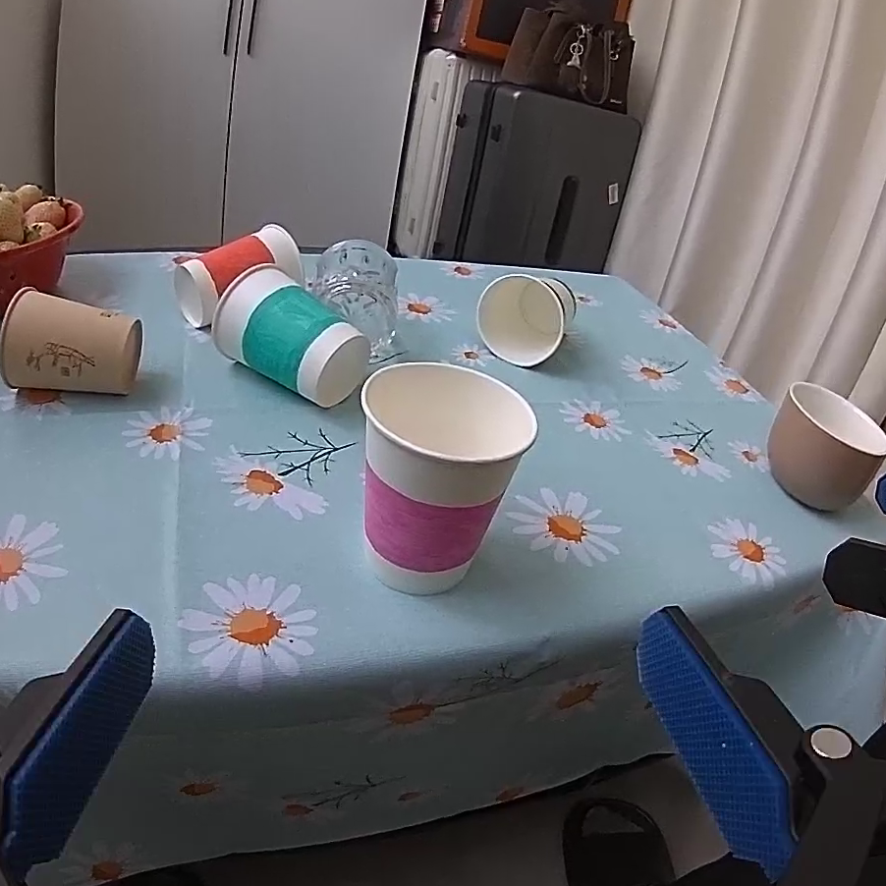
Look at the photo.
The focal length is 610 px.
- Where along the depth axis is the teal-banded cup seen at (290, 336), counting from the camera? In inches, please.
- 14.7 inches
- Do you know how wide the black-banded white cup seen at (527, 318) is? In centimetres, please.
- 7.8 centimetres
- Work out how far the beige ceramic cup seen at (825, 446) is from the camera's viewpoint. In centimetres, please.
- 35.7 centimetres
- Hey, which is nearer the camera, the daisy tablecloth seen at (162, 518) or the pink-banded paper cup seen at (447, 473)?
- The pink-banded paper cup
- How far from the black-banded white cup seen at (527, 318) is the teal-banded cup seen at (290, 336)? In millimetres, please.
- 208 millimetres
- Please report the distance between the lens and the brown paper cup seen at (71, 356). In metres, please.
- 0.339 metres
